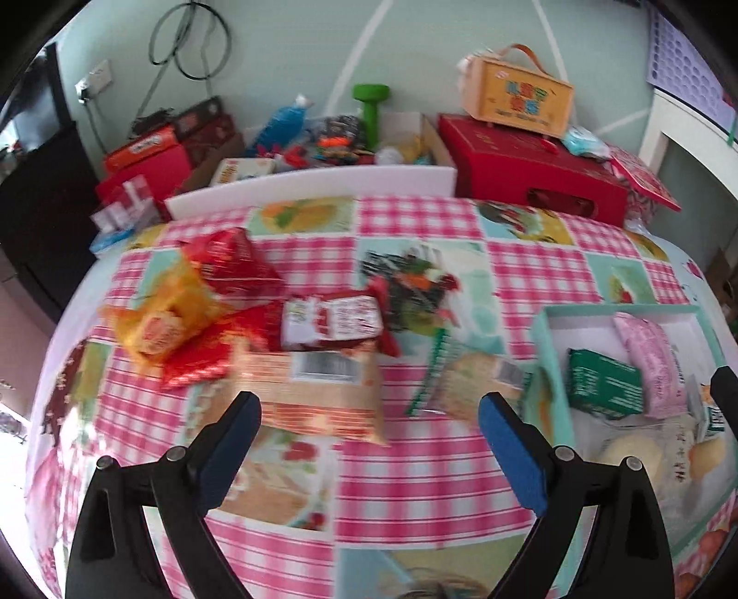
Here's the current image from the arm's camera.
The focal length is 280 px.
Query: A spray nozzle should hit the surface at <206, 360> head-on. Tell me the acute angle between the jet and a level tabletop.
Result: ~88 degrees.
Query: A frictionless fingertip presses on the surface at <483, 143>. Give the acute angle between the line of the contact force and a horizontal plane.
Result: ~87 degrees.
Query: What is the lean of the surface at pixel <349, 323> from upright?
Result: ~88 degrees.
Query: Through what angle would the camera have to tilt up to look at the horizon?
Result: ~54 degrees.
